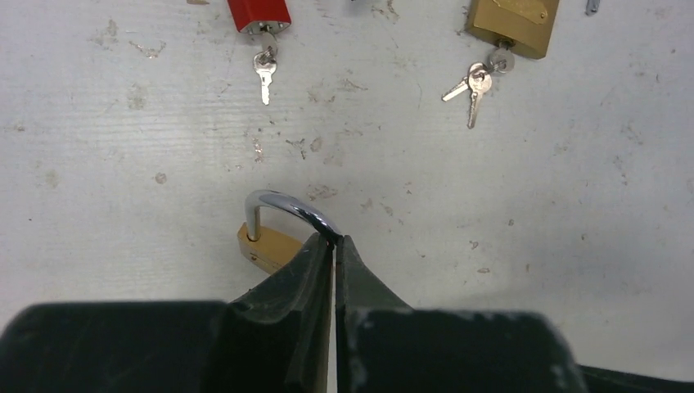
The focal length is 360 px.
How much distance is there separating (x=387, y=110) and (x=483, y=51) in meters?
0.090

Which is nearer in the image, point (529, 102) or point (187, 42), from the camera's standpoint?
point (187, 42)

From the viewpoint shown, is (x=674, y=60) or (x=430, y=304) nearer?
(x=430, y=304)

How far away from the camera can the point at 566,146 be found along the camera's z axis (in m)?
0.293

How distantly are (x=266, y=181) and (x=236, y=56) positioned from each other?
0.265 feet

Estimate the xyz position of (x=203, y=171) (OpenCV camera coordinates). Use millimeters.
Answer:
(-90, -19, 224)

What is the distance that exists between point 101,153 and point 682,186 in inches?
18.91

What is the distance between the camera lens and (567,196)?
29.8 centimetres

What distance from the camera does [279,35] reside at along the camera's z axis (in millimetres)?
228

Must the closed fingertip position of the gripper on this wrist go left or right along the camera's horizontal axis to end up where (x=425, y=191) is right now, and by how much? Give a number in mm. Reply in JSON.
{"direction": "right", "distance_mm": 65}

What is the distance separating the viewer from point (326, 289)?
4.50 inches

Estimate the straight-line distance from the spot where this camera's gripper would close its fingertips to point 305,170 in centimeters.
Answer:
10.1

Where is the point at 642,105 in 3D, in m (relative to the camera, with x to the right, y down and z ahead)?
(0.264, -0.085, 0.310)

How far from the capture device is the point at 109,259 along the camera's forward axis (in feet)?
0.706

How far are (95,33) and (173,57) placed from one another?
0.042 meters

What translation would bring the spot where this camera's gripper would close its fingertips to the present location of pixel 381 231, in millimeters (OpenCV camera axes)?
(32, 5, 109)

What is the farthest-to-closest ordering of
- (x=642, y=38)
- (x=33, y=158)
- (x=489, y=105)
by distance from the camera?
(x=642, y=38) → (x=489, y=105) → (x=33, y=158)

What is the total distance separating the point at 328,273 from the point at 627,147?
0.325 metres

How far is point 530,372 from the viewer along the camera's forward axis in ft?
0.097

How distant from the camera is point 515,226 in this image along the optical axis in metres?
0.287

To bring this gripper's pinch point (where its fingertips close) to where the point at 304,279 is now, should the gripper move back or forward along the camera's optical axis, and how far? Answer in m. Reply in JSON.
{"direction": "back", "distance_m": 0.056}

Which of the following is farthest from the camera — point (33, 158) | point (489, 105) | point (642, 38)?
point (642, 38)

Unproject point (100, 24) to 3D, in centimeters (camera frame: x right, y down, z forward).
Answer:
(-14.2, -10.2, 20.3)

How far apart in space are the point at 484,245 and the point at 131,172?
256 mm

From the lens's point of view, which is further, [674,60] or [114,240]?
[674,60]

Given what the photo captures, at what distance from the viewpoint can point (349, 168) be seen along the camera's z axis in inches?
9.76

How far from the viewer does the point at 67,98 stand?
0.662 ft
